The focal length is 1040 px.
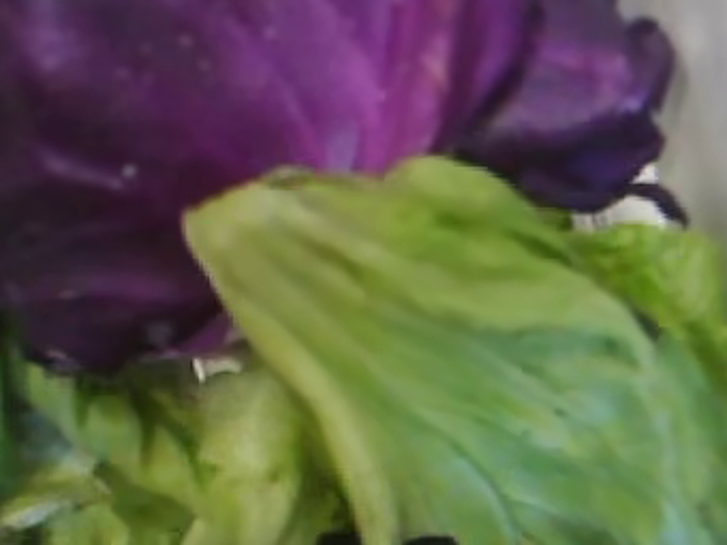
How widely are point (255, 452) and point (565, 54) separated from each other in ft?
0.211

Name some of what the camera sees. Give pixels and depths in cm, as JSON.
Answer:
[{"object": "green lettuce", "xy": [514, 385], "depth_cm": 12.0}]

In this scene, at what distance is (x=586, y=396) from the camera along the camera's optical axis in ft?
0.400

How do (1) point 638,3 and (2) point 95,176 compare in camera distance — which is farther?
(1) point 638,3

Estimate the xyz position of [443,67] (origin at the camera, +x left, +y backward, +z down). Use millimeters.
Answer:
(-9, -123, -24)

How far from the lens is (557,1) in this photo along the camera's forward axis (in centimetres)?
13.0

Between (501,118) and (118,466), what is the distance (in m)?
0.070

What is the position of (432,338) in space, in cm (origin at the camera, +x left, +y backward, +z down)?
(-0.8, -11.6, 0.7)

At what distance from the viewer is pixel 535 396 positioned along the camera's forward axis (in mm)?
121

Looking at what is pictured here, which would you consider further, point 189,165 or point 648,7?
point 648,7

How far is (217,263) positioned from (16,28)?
34 millimetres

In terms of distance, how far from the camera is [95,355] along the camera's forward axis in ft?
0.411

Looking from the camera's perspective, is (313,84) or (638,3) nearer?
(313,84)

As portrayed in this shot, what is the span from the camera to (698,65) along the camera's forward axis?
0.139 m

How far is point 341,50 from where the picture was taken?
0.397 feet

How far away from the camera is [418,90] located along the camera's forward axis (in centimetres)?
12.2

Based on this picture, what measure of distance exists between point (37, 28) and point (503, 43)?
0.174 feet

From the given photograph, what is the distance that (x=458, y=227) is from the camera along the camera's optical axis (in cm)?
11.7
